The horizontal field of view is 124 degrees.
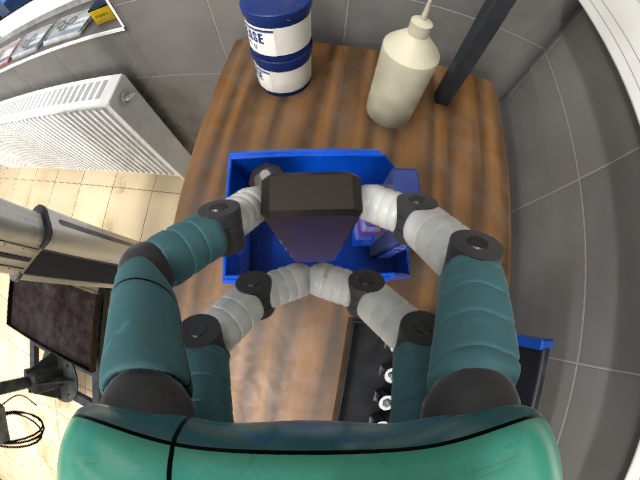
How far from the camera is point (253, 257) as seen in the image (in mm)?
419

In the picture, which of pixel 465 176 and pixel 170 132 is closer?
pixel 465 176

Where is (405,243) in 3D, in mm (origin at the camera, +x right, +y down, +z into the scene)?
(32, 1, 109)

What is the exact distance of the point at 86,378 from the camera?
1.113 m

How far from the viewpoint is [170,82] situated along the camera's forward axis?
27.36 inches

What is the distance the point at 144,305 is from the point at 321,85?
1.685ft

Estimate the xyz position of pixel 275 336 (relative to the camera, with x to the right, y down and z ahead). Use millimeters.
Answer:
(-63, 137, 403)

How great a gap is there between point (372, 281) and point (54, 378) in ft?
5.378

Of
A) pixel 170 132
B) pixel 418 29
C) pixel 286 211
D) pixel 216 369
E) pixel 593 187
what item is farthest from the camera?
pixel 170 132

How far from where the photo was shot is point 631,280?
0.709ft

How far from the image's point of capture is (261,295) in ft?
0.393

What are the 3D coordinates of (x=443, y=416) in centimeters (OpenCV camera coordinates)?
(1.9, 2.7, 3.7)

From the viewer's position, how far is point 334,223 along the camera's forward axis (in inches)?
4.92

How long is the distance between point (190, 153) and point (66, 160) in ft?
2.104

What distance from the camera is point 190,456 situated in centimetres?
2.6

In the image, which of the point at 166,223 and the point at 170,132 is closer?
the point at 170,132

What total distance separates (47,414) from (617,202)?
2494mm

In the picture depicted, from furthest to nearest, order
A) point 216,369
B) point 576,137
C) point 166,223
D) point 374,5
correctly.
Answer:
1. point 166,223
2. point 374,5
3. point 576,137
4. point 216,369

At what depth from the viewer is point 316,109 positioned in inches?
18.47

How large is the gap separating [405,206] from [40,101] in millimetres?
1136

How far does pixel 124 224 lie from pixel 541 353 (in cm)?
159.8

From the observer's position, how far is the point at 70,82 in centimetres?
63.5

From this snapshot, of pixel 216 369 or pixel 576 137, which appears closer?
pixel 216 369
